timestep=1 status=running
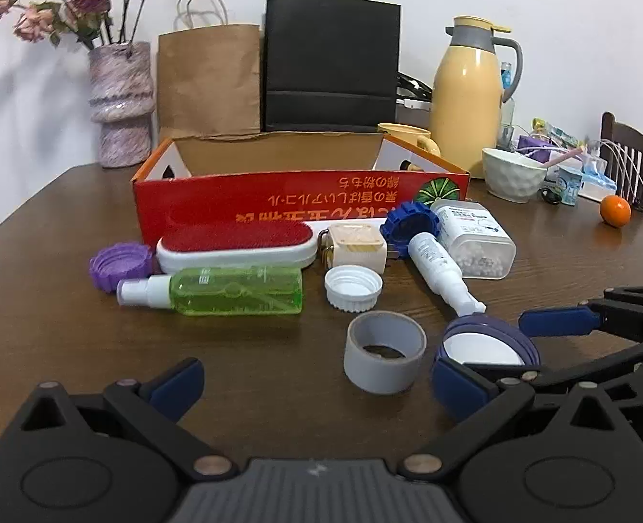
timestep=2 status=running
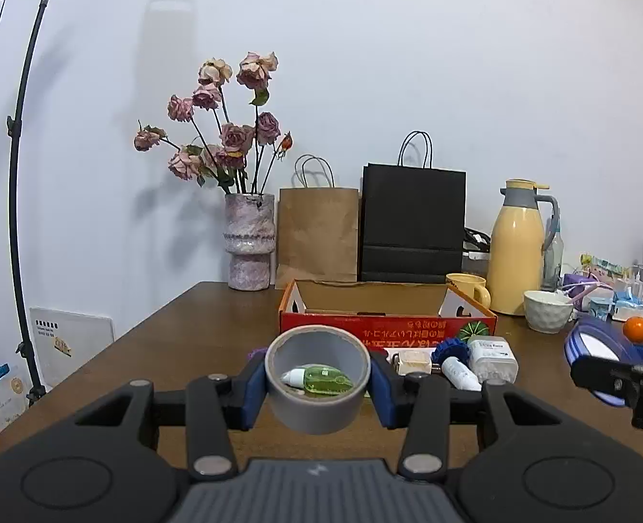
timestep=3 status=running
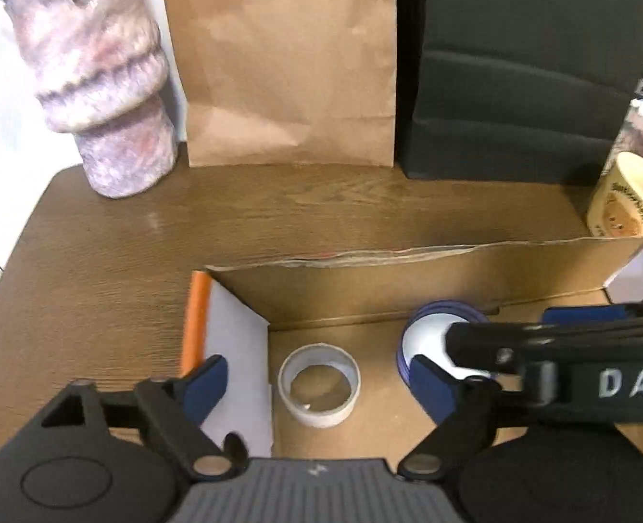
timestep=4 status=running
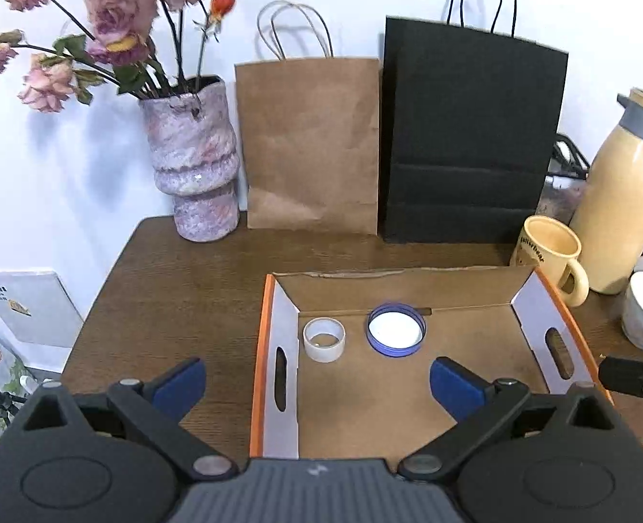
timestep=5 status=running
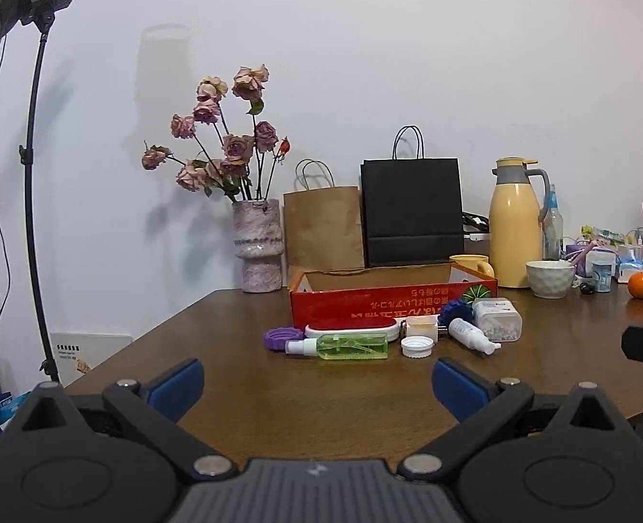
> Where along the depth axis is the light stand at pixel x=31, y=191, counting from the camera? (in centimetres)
Roughly 70 cm.
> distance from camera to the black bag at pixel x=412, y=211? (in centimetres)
Approximately 88 cm.
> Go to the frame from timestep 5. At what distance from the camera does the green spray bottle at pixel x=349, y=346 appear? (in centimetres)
43 cm from the camera.
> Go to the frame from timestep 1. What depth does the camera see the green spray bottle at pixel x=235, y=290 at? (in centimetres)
Looks like 22 cm.
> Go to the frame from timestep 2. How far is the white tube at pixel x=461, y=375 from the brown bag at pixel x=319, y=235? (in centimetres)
They're about 56 cm apart.
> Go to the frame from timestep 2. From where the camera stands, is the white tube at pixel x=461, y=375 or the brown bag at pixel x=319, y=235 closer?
The white tube, it seems.
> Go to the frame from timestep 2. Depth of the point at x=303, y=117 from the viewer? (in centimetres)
91 cm.
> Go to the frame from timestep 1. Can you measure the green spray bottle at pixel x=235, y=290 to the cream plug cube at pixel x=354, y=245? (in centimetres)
Approximately 10 cm.
